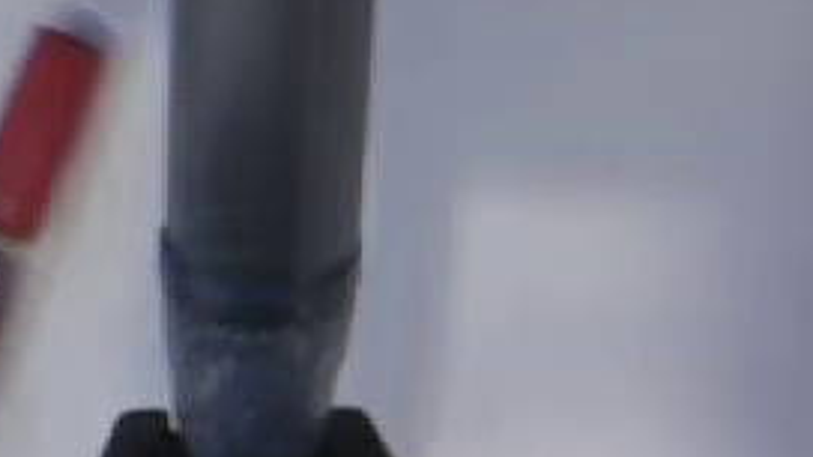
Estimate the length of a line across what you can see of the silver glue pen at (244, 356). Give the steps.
Actual span ≈ 1.2 cm
Opposite edges: (167, 354), (340, 360)
Span in the image = √((340 - 167)² + (360 - 354)²) = 173 px
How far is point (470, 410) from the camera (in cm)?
22.9
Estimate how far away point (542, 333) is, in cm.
22.6
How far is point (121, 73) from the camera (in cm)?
23.9
